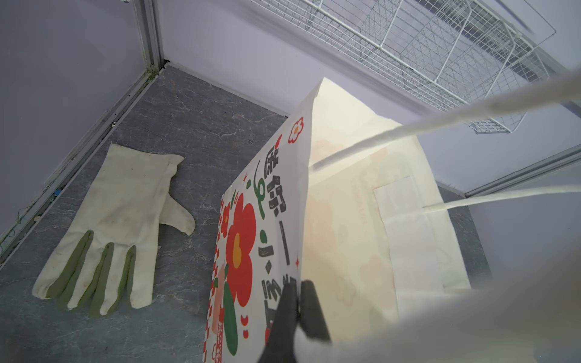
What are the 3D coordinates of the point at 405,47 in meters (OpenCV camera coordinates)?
(0.247, -0.270, 0.450)

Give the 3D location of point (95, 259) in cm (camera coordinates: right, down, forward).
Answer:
(-29.4, 11.3, 30.0)

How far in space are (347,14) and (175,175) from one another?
1.535 ft

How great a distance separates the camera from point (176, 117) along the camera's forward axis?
47.2 cm

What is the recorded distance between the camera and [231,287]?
7.05 inches

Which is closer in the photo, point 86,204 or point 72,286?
point 72,286

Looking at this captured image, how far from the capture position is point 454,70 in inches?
18.58

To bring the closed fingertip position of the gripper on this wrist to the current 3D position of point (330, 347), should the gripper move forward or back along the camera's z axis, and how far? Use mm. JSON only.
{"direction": "back", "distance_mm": 36}

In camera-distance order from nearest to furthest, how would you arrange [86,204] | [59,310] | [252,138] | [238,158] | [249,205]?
[249,205] → [59,310] → [86,204] → [238,158] → [252,138]

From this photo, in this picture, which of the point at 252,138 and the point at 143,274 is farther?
the point at 252,138

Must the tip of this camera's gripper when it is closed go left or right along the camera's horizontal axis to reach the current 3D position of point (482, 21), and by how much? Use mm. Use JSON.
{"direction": "right", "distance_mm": 361}

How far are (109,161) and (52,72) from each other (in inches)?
5.44

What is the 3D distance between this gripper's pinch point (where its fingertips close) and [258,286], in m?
0.049

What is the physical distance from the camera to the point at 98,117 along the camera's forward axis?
429 mm

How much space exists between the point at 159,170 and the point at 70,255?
167 millimetres

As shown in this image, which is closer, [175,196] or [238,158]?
[175,196]

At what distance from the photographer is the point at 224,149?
480 millimetres

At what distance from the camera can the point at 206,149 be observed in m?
0.463

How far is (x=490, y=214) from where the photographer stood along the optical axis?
0.742m

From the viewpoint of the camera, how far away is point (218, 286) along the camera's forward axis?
216mm

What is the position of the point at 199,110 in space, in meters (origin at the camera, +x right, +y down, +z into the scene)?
(-0.235, -0.157, 0.503)

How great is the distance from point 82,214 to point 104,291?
12.2cm

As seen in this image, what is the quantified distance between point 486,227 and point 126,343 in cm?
103.3

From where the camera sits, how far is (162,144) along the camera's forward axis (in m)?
0.430

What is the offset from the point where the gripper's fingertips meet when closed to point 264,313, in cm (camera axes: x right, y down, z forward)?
(-1.7, 2.5, 2.8)

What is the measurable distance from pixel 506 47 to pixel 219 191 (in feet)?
2.144

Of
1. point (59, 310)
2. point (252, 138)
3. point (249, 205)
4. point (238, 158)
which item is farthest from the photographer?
point (252, 138)
